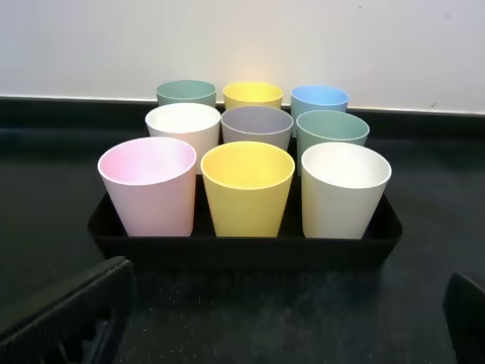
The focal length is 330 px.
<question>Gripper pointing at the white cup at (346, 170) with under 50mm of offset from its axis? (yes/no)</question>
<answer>No</answer>
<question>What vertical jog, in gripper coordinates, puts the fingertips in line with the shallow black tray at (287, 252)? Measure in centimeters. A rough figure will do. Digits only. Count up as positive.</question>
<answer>-10</answer>
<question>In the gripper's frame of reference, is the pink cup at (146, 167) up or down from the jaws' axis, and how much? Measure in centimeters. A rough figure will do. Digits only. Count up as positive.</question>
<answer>-4</answer>
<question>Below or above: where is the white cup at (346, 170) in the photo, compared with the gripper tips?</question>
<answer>Above</answer>
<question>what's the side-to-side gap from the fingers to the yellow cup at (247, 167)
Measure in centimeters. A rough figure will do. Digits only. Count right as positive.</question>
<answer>-4</answer>
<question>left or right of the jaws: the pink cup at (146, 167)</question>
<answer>left</answer>
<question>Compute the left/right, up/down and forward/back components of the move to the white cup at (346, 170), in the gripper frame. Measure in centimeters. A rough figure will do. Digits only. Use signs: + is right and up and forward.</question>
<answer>(5, -5, 21)</answer>
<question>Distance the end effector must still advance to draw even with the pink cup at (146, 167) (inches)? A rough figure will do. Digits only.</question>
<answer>7</answer>
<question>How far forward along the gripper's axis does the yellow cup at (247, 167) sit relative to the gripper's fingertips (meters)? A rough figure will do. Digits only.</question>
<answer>0.20</answer>
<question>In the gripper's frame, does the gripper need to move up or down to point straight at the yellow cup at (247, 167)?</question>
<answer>down</answer>
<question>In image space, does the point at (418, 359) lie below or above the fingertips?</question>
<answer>Below</answer>
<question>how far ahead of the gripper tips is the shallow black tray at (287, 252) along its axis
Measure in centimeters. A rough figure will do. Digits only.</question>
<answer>15</answer>
